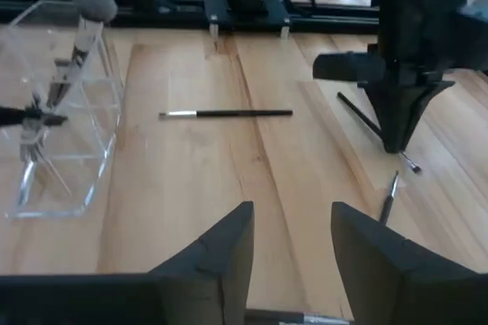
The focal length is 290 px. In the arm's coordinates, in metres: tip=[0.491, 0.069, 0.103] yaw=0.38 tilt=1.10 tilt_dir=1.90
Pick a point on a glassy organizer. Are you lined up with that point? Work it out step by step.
Glassy organizer: pixel (54, 99)
Spot straight below the gripper: (263, 308)
Offset right in the picture ≈ -0.156 m
Offset up in the picture ≈ 0.110 m
Picture right, in the arm's axes = (cos(yaw), sin(yaw)) = (cos(0.38), sin(0.38)) = (0.929, 0.371)
Picture up, in the arm's axes = (-sin(yaw), cos(yaw)) = (-0.371, 0.929)
Move = offset right * picture right + offset up * picture up = -0.156 * (0.929, 0.371) + 0.110 * (-0.371, 0.929) = (-0.186, 0.044) m
Target = tip + move = (0.491, 0.069) + (-0.186, 0.044) = (0.305, 0.113) m
Length of the move = sqrt((-0.186)^2 + 0.044^2) = 0.191 m
Lined up (within 0.02 m)? 0.191 >= 0.02, so no
